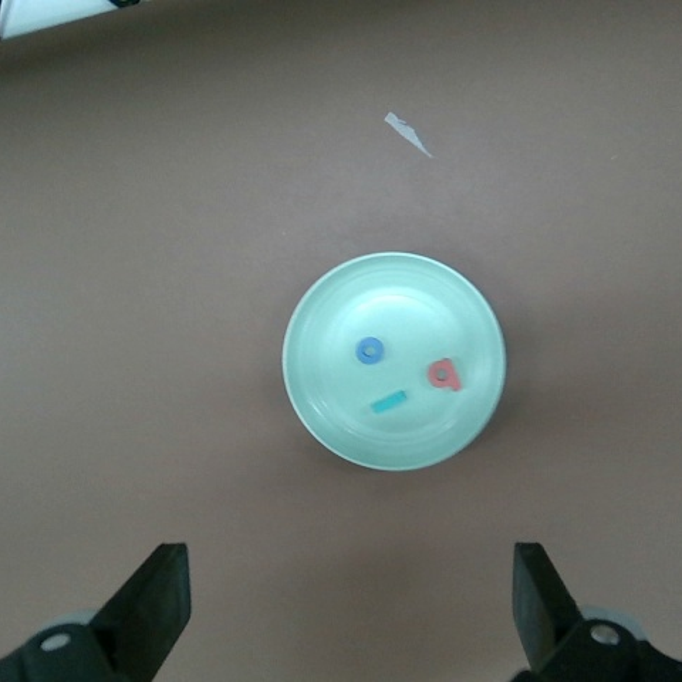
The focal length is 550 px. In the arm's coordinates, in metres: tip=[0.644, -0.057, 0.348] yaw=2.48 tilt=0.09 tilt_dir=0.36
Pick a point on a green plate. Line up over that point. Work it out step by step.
Green plate: pixel (320, 426)
Spot straight below the gripper: (395, 351)
Error right in the image ~ -0.070 m
Error up in the image ~ -0.067 m
Image right, in the arm's axes = (cos(yaw), sin(yaw)) = (cos(2.48), sin(2.48)) = (-0.789, 0.614)
Image up, in the arm's axes = (-sin(yaw), cos(yaw)) = (-0.614, -0.789)
Move = error right * image right + error up * image up = -0.070 * (-0.789, 0.614) + (-0.067) * (-0.614, -0.789) = (0.096, 0.010) m
New position = tip + move = (0.644, -0.057) + (0.096, 0.010) = (0.740, -0.047) m
Length of the move = sqrt(0.096**2 + 0.010**2) = 0.097 m
Lined up to begin with (within 0.02 m)? 0.097 >= 0.02, so no
